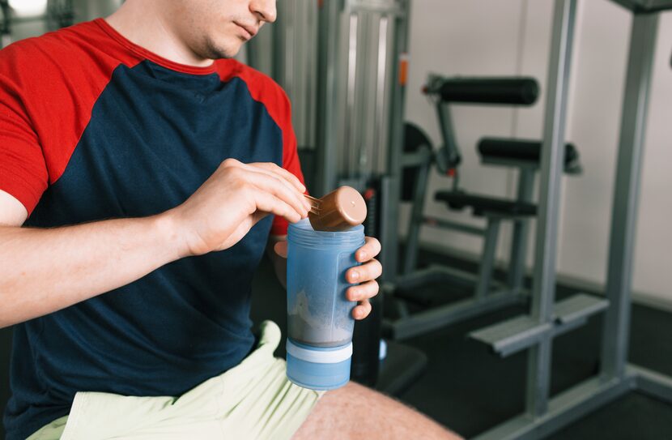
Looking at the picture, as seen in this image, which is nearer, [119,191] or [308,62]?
[119,191]

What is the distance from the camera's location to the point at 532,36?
3654 mm

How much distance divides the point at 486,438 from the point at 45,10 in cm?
216

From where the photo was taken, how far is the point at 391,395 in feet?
4.40

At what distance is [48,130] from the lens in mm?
778

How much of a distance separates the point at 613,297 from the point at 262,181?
2.07 m

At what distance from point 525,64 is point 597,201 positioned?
1003 millimetres

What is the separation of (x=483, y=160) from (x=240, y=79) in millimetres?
2428

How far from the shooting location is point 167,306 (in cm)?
91

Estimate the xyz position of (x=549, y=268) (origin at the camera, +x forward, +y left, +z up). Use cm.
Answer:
(191, -72, -16)

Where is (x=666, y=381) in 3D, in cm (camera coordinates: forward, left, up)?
(236, -138, -67)

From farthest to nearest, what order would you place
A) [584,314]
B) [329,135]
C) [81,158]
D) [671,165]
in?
[671,165]
[329,135]
[584,314]
[81,158]

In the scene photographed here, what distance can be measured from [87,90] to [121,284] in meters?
0.35

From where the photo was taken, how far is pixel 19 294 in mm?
609

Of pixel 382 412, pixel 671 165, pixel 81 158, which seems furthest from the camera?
pixel 671 165

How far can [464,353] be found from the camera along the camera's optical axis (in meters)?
2.72

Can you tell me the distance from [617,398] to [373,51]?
7.92ft

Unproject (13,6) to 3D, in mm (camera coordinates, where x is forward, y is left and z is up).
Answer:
(1869, 1067, 707)

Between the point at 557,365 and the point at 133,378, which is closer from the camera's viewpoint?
the point at 133,378

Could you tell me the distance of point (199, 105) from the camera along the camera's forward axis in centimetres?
96

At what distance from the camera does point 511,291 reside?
341cm

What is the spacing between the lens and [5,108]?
0.73 meters

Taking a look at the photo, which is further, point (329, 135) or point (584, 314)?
point (329, 135)
